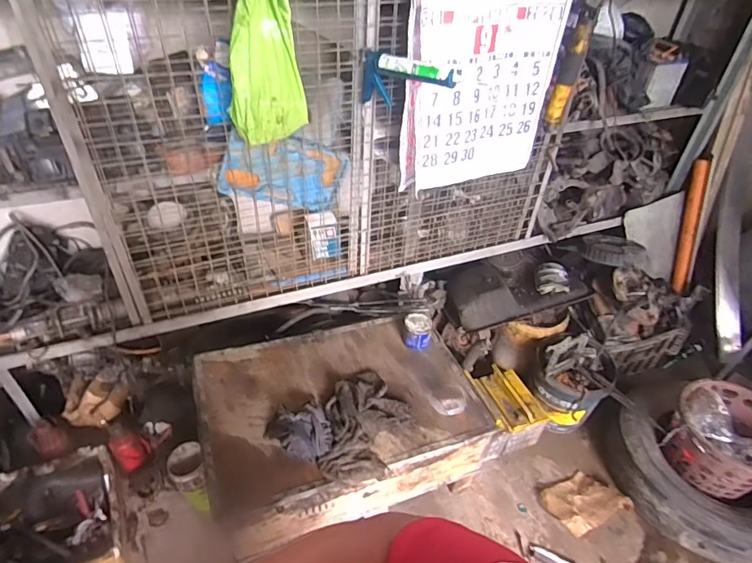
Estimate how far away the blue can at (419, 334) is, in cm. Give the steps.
Endpoints: (417, 313), (417, 351)
Physical span ≈ 14.1 cm
Span in the image = 351 − 313 = 38 px
Focal length ≈ 470 px
Depth = focal length × physical span / span in the image = 470 × 14.1 / 38 = 174.4 cm
